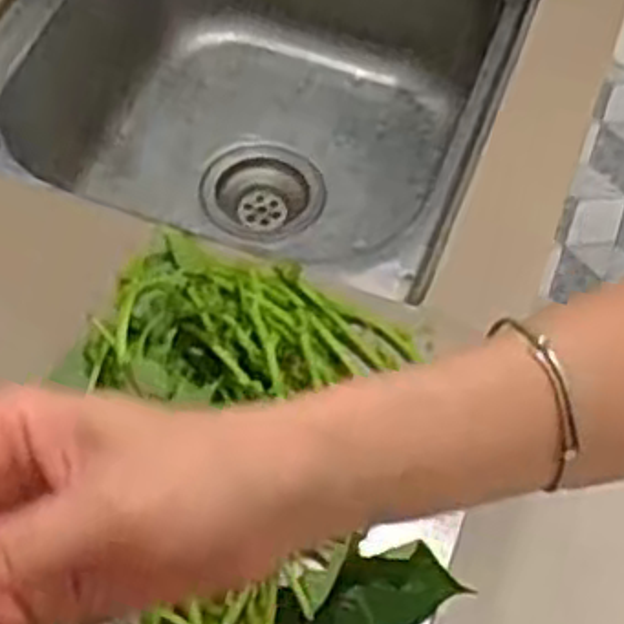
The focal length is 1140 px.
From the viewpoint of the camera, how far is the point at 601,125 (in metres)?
1.902

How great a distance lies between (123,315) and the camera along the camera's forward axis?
0.644 meters

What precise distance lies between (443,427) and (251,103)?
757mm

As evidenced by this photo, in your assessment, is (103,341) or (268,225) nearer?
(103,341)

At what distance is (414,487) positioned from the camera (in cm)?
36.5

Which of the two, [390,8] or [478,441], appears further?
[390,8]

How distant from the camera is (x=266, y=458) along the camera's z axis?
33.0 centimetres

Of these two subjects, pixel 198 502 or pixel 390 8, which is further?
pixel 390 8

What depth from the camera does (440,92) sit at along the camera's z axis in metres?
1.060

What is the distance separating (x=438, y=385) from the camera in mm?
374

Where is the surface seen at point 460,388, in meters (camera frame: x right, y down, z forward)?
(0.049, 0.025, 0.374)

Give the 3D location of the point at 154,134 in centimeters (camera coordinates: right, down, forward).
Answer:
(-14.4, -16.3, 105.9)

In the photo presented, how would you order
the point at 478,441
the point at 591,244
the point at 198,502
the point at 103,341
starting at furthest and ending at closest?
the point at 591,244, the point at 103,341, the point at 478,441, the point at 198,502

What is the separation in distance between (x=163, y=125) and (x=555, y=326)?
732 millimetres

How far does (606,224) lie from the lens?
179.9 centimetres

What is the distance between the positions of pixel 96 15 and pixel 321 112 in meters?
0.221

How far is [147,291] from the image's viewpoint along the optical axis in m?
0.647

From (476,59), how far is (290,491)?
769mm

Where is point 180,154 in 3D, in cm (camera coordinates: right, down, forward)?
(-12.2, -14.6, 106.8)

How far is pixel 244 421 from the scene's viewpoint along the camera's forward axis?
338mm

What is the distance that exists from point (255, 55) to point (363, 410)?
0.774 metres

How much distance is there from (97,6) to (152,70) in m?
0.074

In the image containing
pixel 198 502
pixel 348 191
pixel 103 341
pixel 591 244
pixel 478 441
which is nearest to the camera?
pixel 198 502
